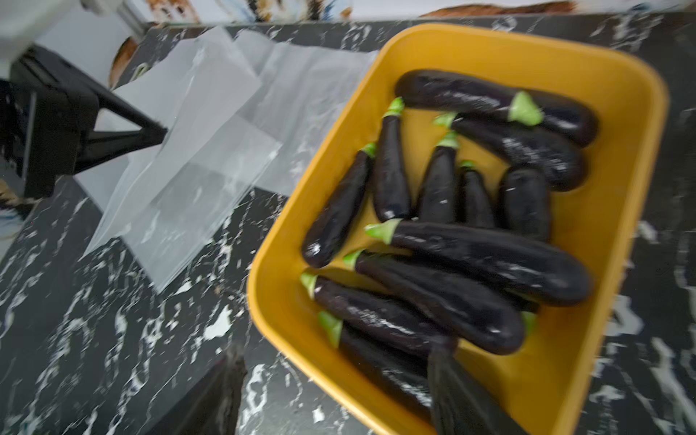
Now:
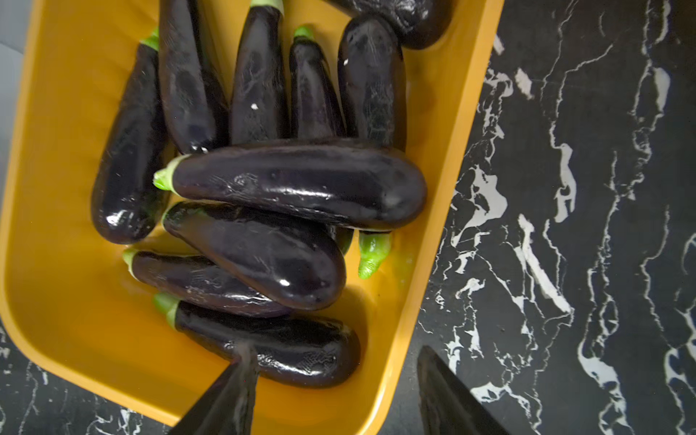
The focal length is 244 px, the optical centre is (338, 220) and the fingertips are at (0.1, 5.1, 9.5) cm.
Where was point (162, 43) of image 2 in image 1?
[379, 154]
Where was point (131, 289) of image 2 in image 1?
[300, 302]
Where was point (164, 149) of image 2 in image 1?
[356, 216]
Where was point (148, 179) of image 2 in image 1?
[343, 230]
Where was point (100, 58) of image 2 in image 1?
[341, 154]
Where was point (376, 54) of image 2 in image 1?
[537, 189]
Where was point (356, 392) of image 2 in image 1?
out of view
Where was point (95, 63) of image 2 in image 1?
[338, 156]
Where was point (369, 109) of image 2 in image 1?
[528, 220]
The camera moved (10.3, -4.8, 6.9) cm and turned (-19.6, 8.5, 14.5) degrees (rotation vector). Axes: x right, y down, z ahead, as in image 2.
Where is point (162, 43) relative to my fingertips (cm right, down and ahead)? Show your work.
Match in image 1: (379, 154)
Lens distortion: small
Corrected for the turn = (379, 154) rotated by (19.6, -8.5, -14.5) degrees = (314, 47)
Parallax in x = 314 - 162 = 152 px
Pixels from centre = 314 - 338 = -24 px
Depth = (focal length * move right - pixels from centre * move ahead) / parallax = (244 * 10.3 - (-24) * 6.9) / 152 = (2513.2 - (-165.6)) / 152 = 2678.8 / 152 = 17.6 cm
Right of the camera ≈ -12.7 cm
Down from the camera ≈ -12.0 cm
From the fingertips = (right, down, depth) - fingertips = (-12.7, -12.0, 17.6) - (0.1, 5.1, 9.5) = (-12.8, -17.1, 8.1) cm
Is that point where the fingertips would close? no
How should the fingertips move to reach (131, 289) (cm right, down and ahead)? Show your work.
Match in image 1: (300, 302)
Lens distortion: small
Corrected for the turn = (300, 302) rotated by (19.6, -8.5, -14.5) degrees = (276, 228)
Parallax in x = 276 - 131 = 145 px
Pixels from centre = 276 - 338 = -62 px
Depth = (focal length * move right - pixels from centre * move ahead) / parallax = (244 * 10.3 - (-62) * 6.9) / 145 = (2513.2 - (-427.8)) / 145 = 2941 / 145 = 20.3 cm
Right of the camera ≈ -17.2 cm
Down from the camera ≈ 5.4 cm
From the fingertips = (right, down, depth) - fingertips = (-17.2, 5.4, 20.3) - (0.1, 5.1, 9.5) = (-17.3, 0.3, 10.8) cm
Is that point where the fingertips would close? no
